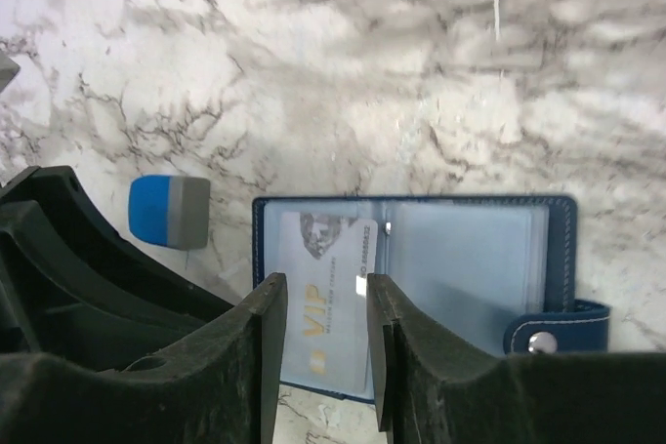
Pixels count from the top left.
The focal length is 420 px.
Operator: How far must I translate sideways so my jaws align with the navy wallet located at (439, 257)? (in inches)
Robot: Right by 1.9 in
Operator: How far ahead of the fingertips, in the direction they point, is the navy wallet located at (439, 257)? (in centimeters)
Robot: Approx. 2.6 cm
